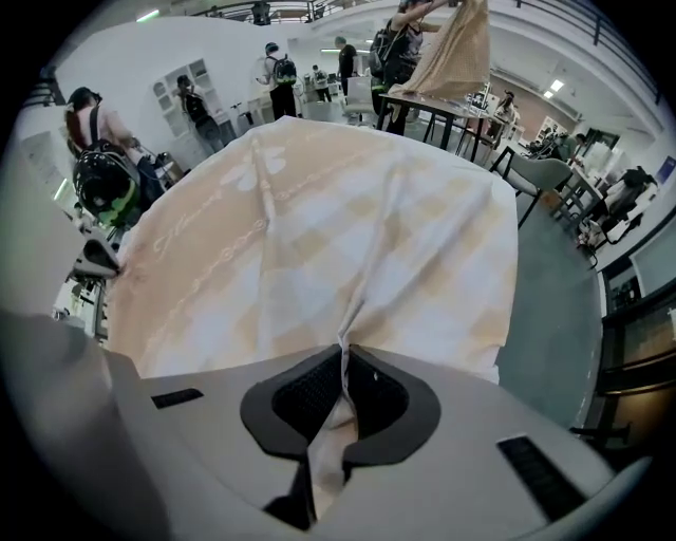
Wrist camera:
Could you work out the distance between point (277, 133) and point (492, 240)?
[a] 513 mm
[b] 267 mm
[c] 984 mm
[a]
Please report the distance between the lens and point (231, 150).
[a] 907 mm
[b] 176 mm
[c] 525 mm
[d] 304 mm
[d]
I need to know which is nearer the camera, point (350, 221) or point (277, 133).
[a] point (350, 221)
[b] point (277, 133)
[a]
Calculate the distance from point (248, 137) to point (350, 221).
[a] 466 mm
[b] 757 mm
[a]
